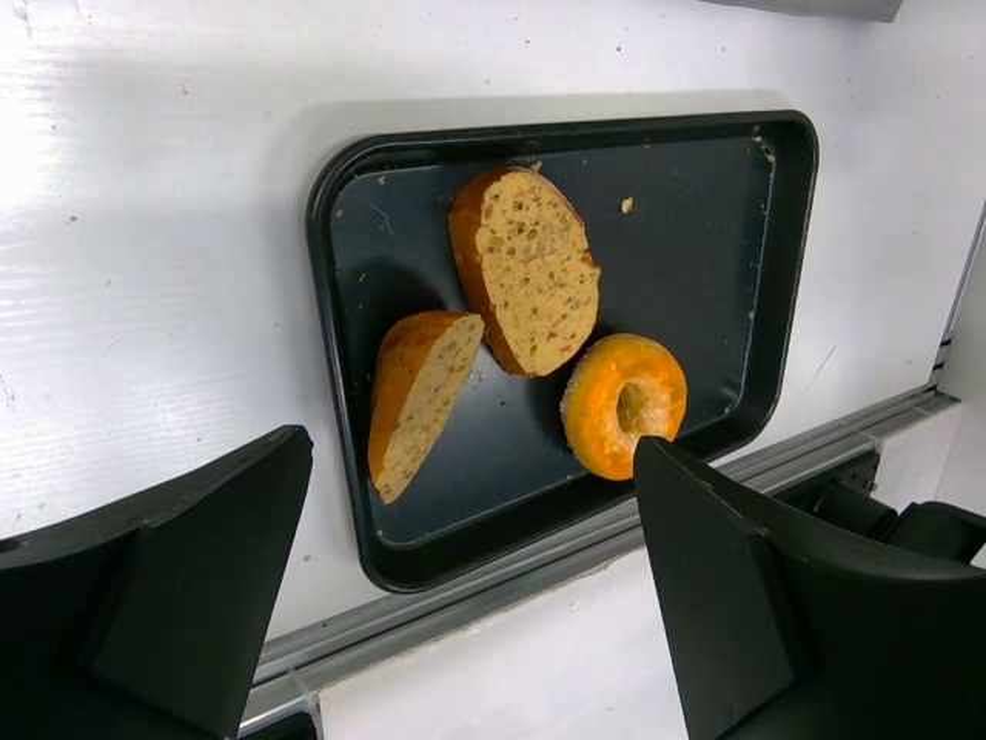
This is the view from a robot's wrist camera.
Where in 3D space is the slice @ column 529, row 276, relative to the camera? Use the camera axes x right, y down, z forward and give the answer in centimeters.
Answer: (1.8, -5.0, 30.6)
